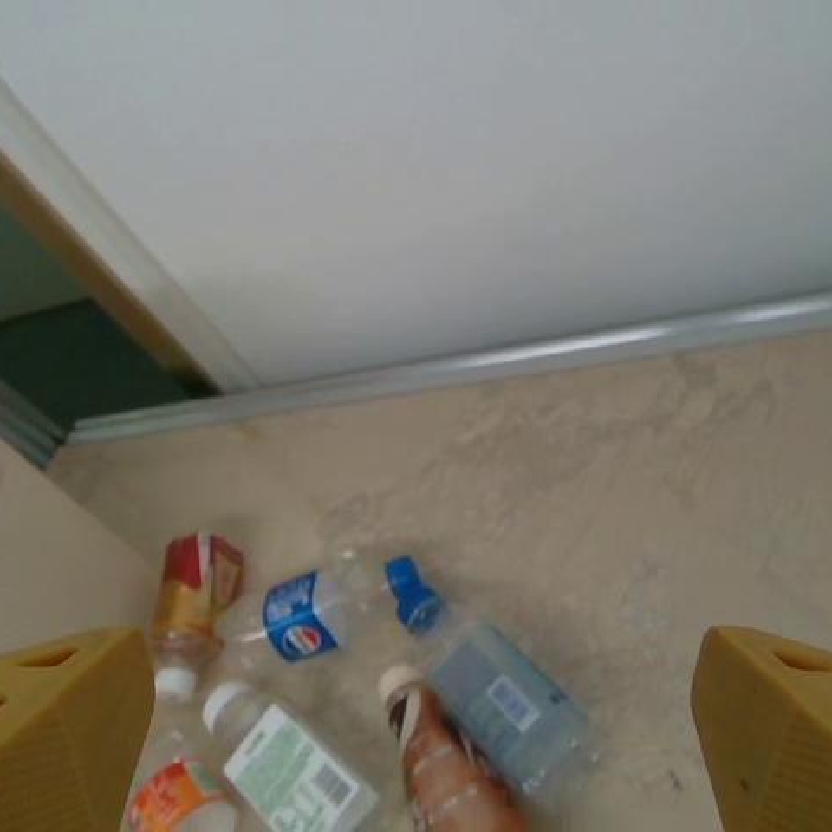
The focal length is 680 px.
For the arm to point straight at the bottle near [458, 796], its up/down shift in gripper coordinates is 0.281 metres down.
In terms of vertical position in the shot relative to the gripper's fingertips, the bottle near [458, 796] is further down.
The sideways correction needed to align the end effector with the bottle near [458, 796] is 0.020 metres right.
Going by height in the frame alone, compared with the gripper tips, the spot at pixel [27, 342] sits higher.
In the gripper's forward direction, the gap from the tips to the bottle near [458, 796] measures 0.167 metres.
